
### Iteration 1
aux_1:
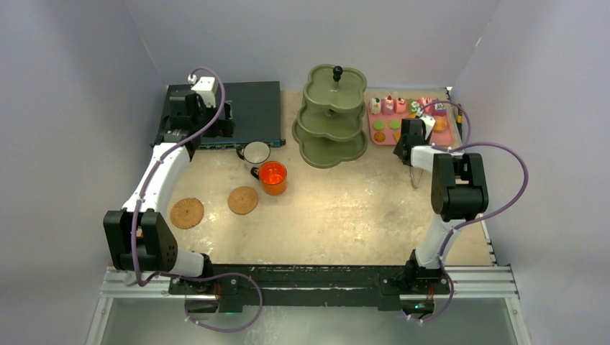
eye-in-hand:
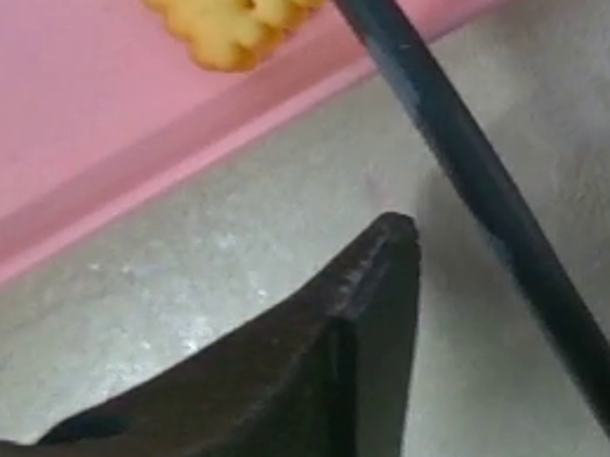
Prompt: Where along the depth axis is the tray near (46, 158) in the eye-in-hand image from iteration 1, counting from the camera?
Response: The camera is 169 millimeters from the tray near (46, 158) in the eye-in-hand image from iteration 1.


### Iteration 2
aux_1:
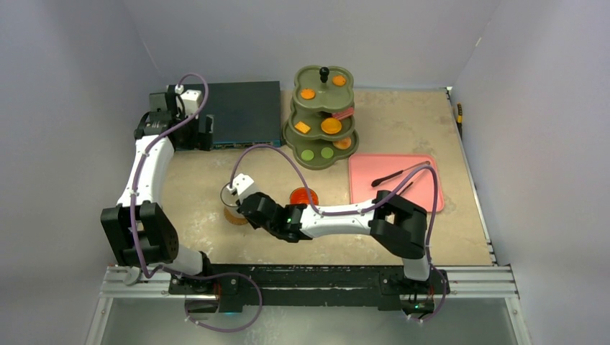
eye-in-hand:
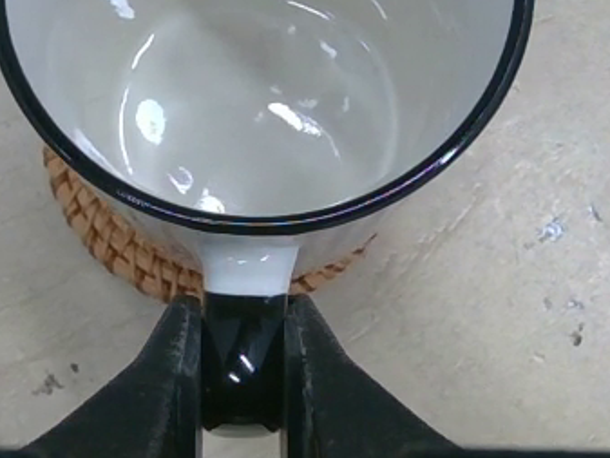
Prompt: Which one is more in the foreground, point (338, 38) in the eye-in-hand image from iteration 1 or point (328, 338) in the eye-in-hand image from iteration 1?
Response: Point (328, 338) in the eye-in-hand image from iteration 1, I think.

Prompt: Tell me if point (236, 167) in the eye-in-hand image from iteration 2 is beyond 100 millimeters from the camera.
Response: yes

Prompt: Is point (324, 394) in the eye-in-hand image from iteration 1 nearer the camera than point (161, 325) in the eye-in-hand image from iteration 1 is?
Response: yes

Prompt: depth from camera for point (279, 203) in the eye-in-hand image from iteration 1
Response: The depth is 163 millimeters.

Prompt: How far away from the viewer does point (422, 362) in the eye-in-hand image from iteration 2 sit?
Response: About 229 millimeters from the camera.

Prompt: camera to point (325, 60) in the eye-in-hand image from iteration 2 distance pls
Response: Approximately 177 millimeters.

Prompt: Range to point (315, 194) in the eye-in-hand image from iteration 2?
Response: The depth is 174 millimeters.

